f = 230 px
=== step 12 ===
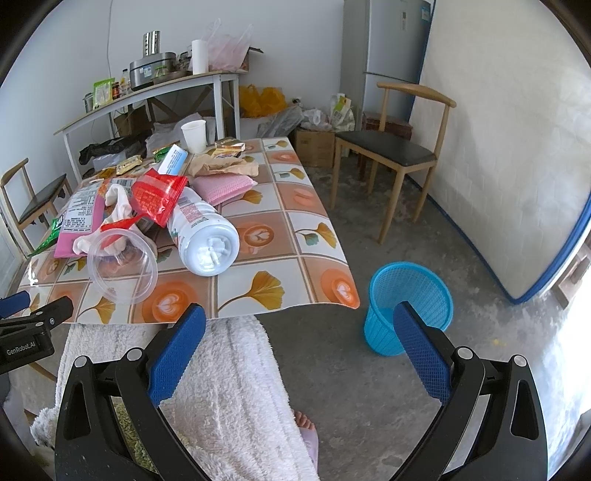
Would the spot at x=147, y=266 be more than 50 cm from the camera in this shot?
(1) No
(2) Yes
1
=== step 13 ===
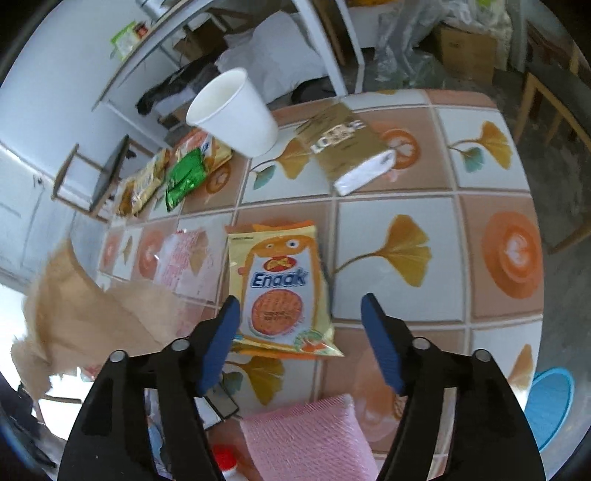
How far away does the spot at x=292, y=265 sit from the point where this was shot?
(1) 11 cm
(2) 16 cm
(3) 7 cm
2
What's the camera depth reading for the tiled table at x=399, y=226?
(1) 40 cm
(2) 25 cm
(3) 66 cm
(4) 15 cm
4
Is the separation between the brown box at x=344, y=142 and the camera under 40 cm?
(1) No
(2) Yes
2
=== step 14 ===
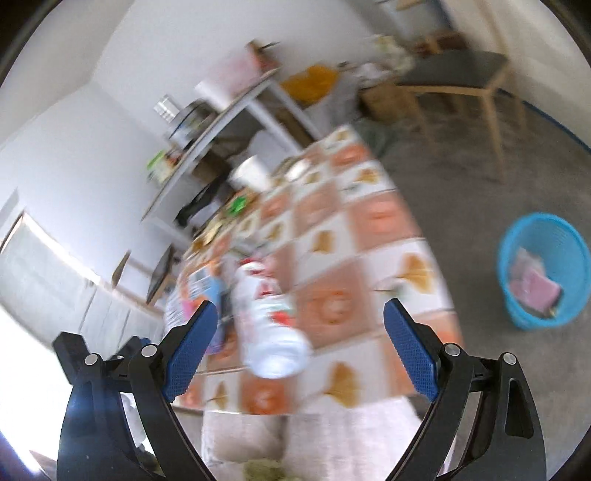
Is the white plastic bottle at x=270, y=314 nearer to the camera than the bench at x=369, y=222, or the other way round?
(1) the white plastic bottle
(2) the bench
1
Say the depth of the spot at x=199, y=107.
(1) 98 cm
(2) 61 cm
1
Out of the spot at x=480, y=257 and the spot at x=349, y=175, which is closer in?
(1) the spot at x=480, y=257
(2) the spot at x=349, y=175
2
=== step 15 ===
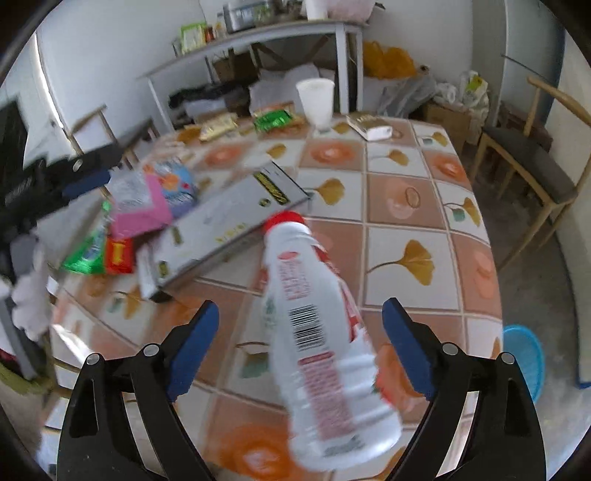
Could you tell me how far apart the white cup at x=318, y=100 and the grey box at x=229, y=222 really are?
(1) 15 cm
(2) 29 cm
2
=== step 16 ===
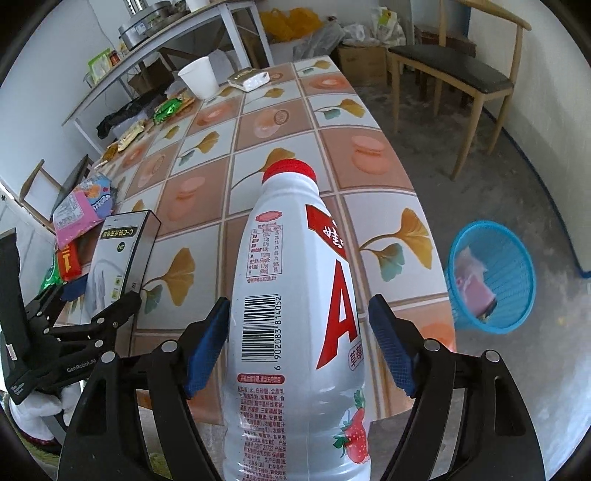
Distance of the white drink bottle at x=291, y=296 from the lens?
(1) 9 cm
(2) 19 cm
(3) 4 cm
1
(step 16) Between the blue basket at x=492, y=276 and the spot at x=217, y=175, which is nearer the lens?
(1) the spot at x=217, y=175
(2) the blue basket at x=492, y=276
1
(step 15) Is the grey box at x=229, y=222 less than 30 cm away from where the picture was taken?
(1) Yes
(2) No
1
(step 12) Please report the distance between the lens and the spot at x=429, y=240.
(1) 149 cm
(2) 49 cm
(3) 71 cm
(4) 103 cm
4
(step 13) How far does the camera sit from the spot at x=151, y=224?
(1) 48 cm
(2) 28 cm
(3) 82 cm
2
